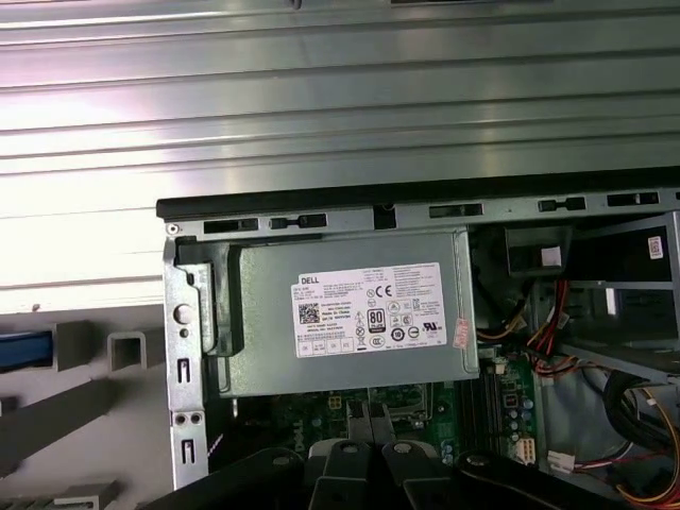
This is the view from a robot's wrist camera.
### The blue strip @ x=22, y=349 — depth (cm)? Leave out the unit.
29.9

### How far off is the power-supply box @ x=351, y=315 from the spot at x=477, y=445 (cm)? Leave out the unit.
21.3

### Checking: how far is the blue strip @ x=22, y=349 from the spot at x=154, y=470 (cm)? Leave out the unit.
14.8

